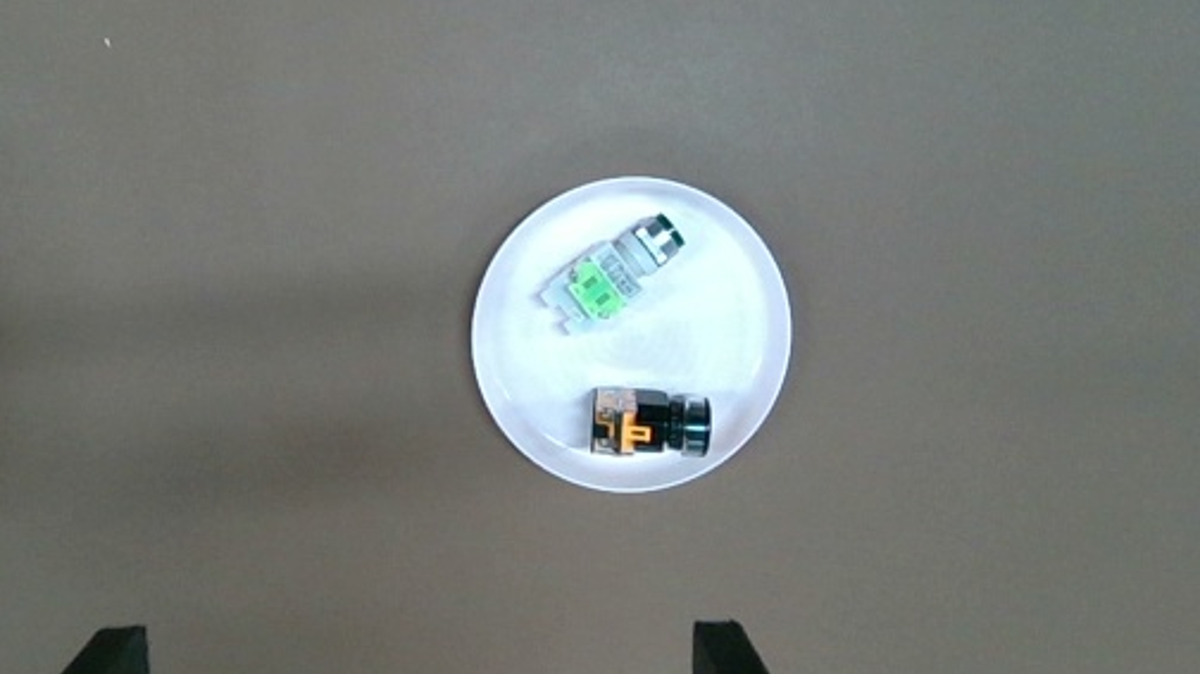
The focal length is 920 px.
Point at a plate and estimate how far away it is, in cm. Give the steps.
Location: (705, 332)
Opposite edges: (472, 334), (791, 334)
Span in the image = 791 − 472 = 319 px
True span ≈ 18.4 cm
Distance = focal length × true span / span in the image = 920 × 18.4 / 319 = 53.1 cm
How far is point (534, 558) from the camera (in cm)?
56.5
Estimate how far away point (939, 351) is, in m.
0.547
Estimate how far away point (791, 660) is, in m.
0.573
